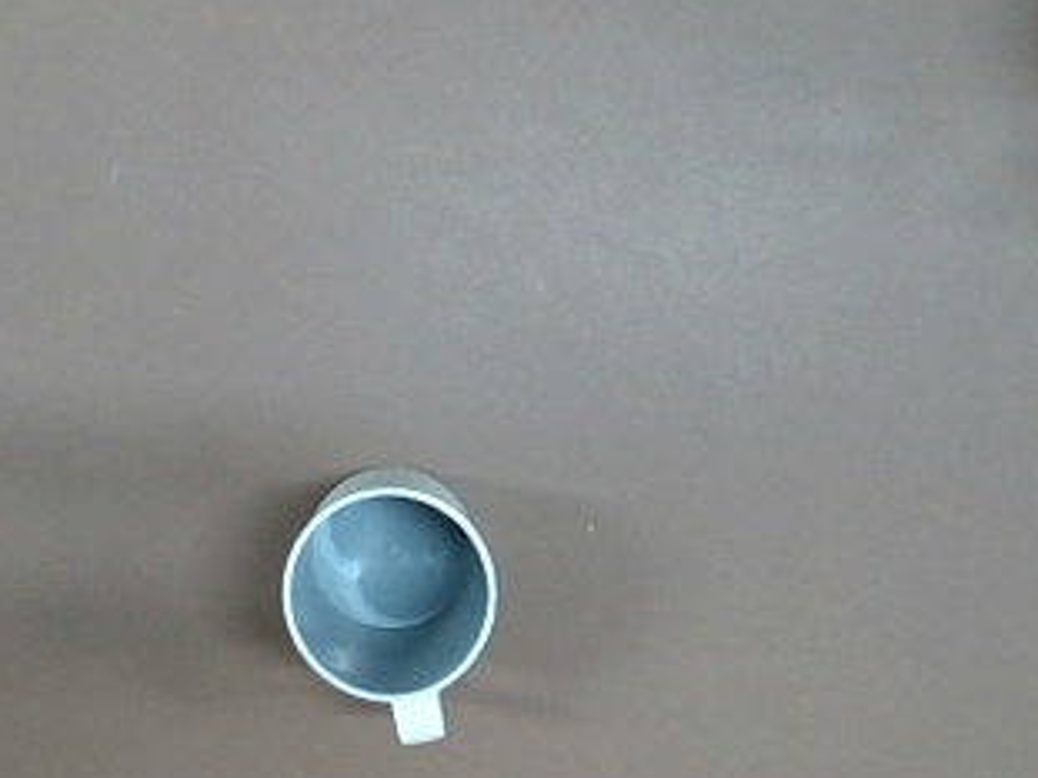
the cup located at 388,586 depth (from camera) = 58.0 centimeters
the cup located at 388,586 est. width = 9.1 centimeters
